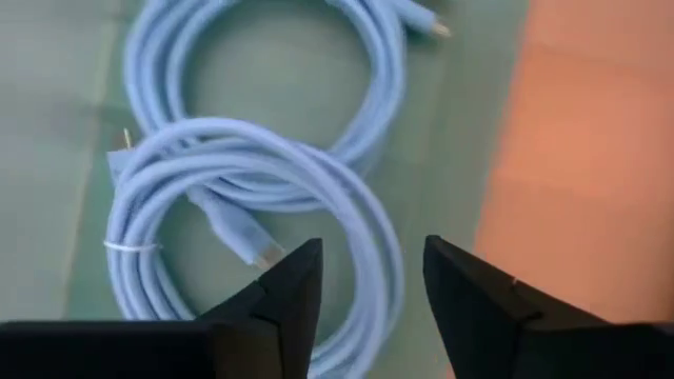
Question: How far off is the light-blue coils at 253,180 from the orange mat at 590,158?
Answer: 0.19 m

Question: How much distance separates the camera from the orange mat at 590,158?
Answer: 0.19 m

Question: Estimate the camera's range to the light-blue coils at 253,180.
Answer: 0.17 m

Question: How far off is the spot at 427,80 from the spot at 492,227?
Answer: 0.09 m

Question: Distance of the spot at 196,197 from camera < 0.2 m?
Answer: Yes

